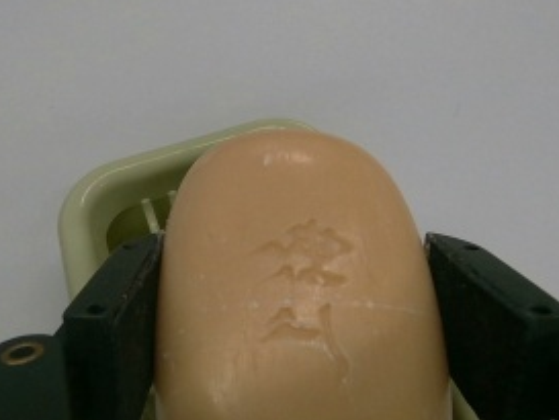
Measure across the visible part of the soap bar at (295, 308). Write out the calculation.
Physical size ~ 5.3 cm
Edge pixels: (158, 308), (437, 308)
Apparent size = 437 - 158 = 279 px
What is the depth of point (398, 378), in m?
0.074
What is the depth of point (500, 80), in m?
0.192
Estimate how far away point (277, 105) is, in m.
0.187
